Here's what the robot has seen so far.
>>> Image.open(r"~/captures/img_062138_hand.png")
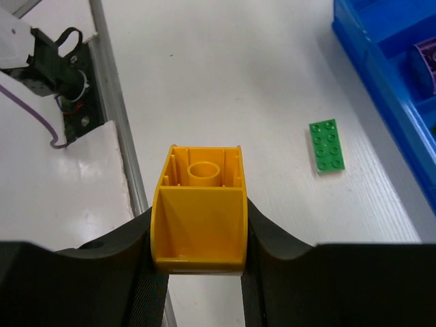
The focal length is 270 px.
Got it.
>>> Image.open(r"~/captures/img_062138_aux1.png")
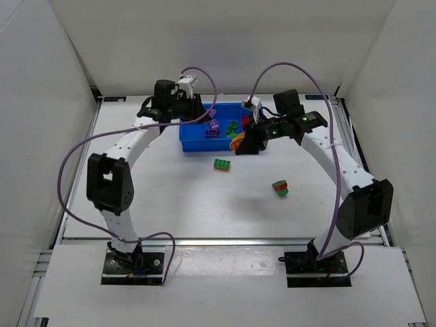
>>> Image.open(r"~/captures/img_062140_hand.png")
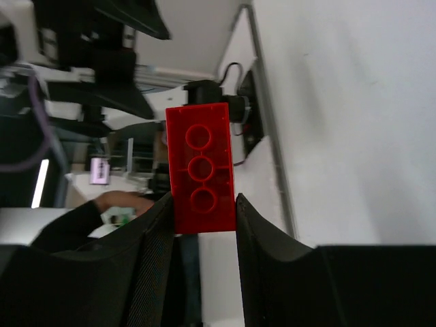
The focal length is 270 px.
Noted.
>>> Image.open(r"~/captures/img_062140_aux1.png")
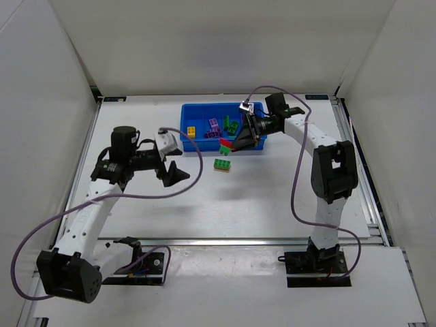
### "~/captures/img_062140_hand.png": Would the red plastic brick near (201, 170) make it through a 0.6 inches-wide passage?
no

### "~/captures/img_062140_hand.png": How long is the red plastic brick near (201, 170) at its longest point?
2.4 inches

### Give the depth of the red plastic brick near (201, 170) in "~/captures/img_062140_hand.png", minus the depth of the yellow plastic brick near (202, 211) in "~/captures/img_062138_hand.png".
1.3 inches

